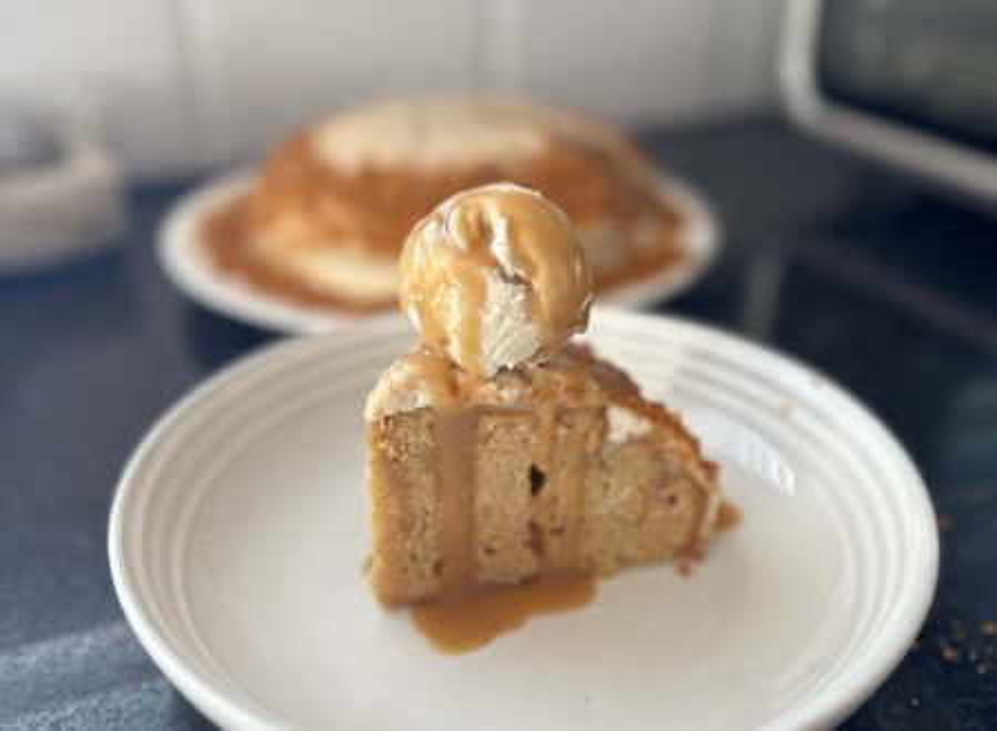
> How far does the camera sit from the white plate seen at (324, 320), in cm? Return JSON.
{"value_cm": 73.8}
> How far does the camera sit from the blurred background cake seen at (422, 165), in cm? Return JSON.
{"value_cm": 77.4}
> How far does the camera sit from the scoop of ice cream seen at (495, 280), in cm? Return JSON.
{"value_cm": 56.6}
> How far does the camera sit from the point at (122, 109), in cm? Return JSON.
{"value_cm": 88.7}
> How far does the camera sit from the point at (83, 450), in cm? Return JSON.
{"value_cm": 67.9}
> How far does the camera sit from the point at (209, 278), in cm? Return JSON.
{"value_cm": 76.7}
